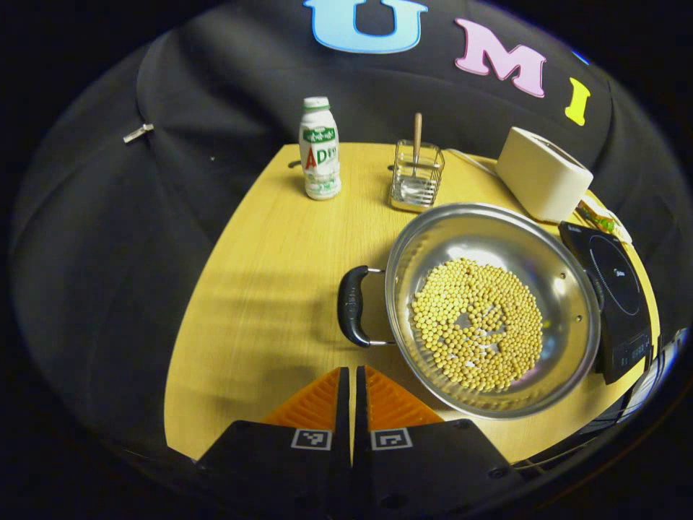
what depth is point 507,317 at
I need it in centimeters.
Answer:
22.8 cm
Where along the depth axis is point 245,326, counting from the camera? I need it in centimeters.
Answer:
23.1 cm
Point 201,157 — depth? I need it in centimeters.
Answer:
54.3 cm
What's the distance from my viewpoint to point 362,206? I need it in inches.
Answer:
14.6 in
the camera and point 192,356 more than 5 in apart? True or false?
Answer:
true
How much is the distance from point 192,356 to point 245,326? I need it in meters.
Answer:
0.082 m
